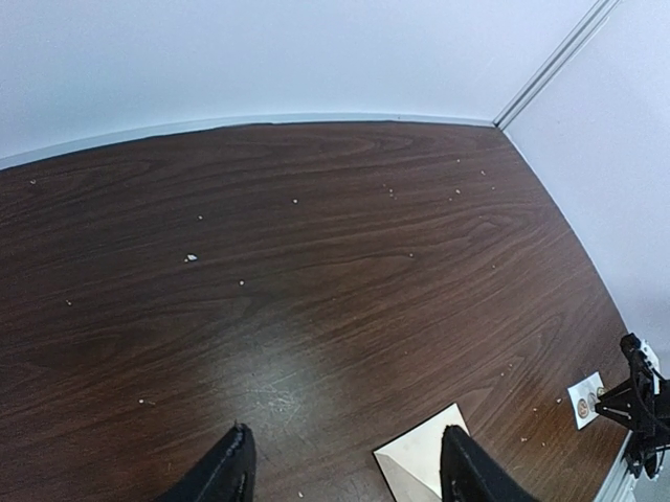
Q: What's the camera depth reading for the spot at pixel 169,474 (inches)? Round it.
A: 9
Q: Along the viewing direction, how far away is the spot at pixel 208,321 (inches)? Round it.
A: 12
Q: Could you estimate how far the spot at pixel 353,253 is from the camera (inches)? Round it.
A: 16
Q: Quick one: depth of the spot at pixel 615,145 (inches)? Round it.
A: 23
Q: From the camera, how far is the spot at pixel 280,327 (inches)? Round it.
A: 13
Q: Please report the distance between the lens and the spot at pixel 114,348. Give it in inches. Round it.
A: 10
